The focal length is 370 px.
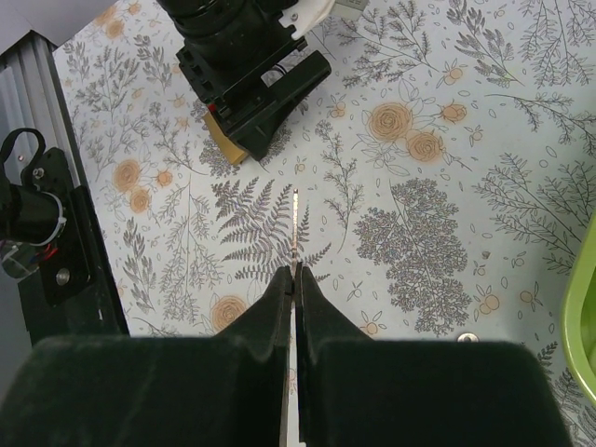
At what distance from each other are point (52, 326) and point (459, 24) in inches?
21.08

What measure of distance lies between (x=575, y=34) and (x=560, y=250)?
183 millimetres

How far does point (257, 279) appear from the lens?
1.142 ft

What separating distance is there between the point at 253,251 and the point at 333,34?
238 mm

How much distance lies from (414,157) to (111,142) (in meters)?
0.359

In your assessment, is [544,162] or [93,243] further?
[93,243]

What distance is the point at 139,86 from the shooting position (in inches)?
17.83

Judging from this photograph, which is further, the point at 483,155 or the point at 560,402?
the point at 483,155

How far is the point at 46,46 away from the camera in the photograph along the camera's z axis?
54.3 centimetres

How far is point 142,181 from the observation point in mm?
419

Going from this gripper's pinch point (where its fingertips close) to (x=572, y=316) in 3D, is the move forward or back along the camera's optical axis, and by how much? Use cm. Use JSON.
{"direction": "forward", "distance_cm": 4.8}

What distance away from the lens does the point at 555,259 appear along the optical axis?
274 millimetres

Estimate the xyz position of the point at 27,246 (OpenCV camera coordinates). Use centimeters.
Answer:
(-34.1, 2.4, 45.5)

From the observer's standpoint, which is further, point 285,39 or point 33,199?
point 33,199

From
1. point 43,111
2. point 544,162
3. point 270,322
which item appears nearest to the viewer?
point 270,322

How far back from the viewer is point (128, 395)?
3.1cm

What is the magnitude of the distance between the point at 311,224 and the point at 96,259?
0.258m

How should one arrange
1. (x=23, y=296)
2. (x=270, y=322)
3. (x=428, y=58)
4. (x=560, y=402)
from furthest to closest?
(x=23, y=296), (x=428, y=58), (x=560, y=402), (x=270, y=322)

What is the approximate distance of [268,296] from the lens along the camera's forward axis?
0.358 feet

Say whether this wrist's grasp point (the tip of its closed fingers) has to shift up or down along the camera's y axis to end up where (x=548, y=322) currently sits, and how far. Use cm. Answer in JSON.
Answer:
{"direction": "down", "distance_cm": 5.1}

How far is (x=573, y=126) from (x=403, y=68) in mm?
149

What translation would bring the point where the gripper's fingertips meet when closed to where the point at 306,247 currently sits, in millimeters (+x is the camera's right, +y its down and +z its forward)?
(9, -1, 190)

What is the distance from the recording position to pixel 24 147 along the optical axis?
0.501 metres

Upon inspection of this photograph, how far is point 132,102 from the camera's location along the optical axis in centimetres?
45.0

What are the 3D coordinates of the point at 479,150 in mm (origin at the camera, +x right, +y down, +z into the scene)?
(153, -65, 308)

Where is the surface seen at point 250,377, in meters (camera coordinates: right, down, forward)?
(-0.006, 0.018, 0.044)

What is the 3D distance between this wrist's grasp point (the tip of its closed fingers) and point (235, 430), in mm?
113
